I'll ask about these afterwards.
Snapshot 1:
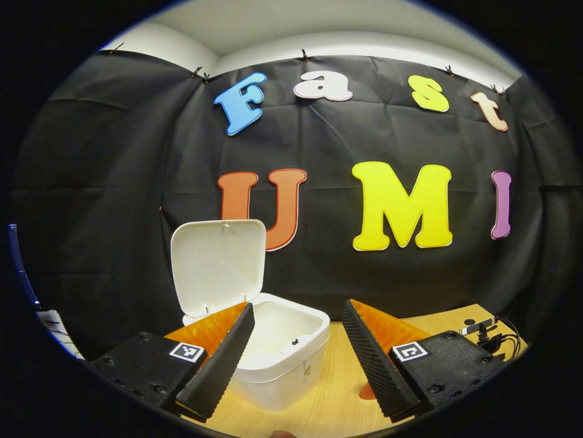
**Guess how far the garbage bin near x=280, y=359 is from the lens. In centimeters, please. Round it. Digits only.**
17

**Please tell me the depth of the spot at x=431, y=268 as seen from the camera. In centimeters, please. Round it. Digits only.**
47

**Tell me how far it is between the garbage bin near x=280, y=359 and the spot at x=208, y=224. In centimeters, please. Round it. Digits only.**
22

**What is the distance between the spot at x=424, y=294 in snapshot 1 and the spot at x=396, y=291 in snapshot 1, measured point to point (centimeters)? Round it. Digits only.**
11

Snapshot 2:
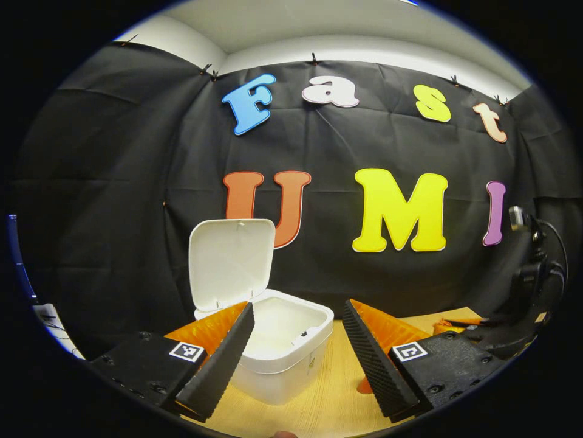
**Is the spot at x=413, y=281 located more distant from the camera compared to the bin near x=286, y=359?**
Yes.

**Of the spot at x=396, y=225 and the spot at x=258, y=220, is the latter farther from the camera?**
No.

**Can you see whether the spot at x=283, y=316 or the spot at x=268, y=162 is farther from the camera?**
spot at x=268, y=162

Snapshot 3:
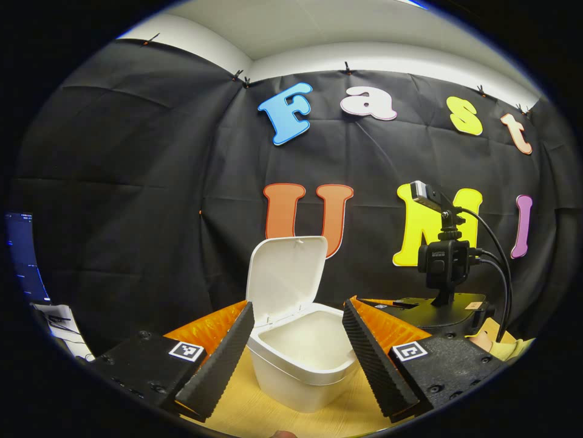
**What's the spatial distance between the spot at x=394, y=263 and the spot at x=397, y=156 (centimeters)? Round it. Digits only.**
39

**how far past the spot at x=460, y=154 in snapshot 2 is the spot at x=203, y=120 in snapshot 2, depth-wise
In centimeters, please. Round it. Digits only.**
18

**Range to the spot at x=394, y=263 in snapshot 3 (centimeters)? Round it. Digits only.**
52

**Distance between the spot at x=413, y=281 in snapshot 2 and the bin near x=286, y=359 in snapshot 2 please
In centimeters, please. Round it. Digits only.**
54

